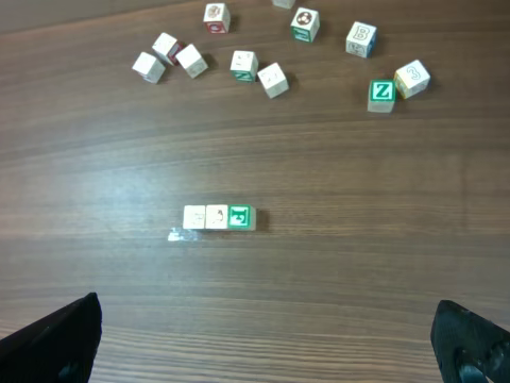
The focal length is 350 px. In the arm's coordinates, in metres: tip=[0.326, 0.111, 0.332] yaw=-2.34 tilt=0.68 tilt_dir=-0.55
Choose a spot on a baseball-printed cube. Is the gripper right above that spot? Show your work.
Baseball-printed cube: pixel (412, 78)
Where the gripper would land: (316, 283)
Offset right in the picture: about 0.128 m
Offset up in the picture: about 0.249 m
Picture right, in the arm's axes = (cos(yaw), sin(yaw)) = (cos(-2.34), sin(-2.34)) = (-0.696, -0.718)
Picture up, in the arm's axes = (-sin(yaw), cos(yaw)) = (0.718, -0.696)
Move = offset right * picture right + offset up * picture up = 0.128 * (-0.696, -0.718) + 0.249 * (0.718, -0.696) = (0.090, -0.265) m
New position = tip + move = (0.326, 0.111) + (0.090, -0.265) = (0.416, -0.154) m
Length of the move = sqrt(0.090^2 + (-0.265)^2) = 0.280 m
Lined up (within 0.02 m)? 0.280 >= 0.02, so no
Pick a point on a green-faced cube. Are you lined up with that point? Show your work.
Green-faced cube: pixel (381, 86)
Where the gripper would land: (316, 283)
Offset right in the picture: about 0.090 m
Offset up in the picture: about 0.240 m
Picture right, in the arm's axes = (cos(yaw), sin(yaw)) = (cos(-2.34), sin(-2.34)) = (-0.696, -0.718)
Picture up, in the arm's axes = (-sin(yaw), cos(yaw)) = (0.718, -0.696)
Move = offset right * picture right + offset up * picture up = 0.090 * (-0.696, -0.718) + 0.240 * (0.718, -0.696) = (0.110, -0.232) m
New position = tip + move = (0.326, 0.111) + (0.110, -0.232) = (0.436, -0.121) m
Length of the move = sqrt(0.110^2 + (-0.232)^2) = 0.257 m
Lined up (within 0.02 m)? 0.257 >= 0.02, so no
